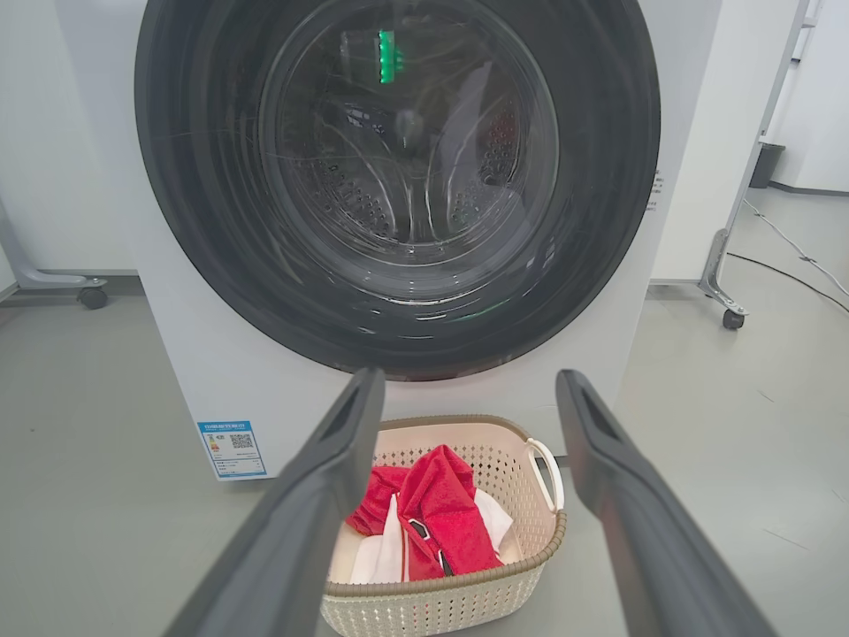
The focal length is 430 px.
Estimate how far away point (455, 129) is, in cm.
44.1
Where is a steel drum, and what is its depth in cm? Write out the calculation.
Pixel: (370, 195)
Opposite edges: (274, 165), (553, 121)
Size in pixels = √((553 - 274)² + (165 - 121)²) = 282 px
Real size ≈ 28.3 cm
Depth = focal length × real size / size in pixels = 430 × 28.3 / 282 = 43.2 cm
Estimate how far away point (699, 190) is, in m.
1.10
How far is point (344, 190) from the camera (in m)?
0.46
